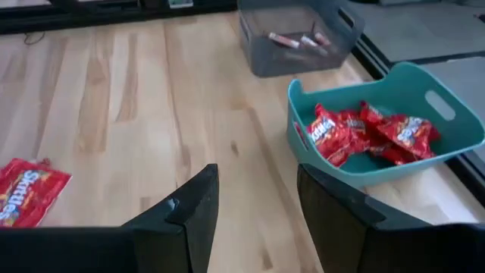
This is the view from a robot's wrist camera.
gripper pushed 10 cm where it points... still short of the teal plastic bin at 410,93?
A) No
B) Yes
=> B
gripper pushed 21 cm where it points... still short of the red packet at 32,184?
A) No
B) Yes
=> A
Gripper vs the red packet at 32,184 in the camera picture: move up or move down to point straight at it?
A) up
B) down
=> B
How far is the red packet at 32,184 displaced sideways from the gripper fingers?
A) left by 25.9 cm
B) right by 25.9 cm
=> A
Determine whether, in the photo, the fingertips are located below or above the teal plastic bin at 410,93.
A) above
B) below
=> B
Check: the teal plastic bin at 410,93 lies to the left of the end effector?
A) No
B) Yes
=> A
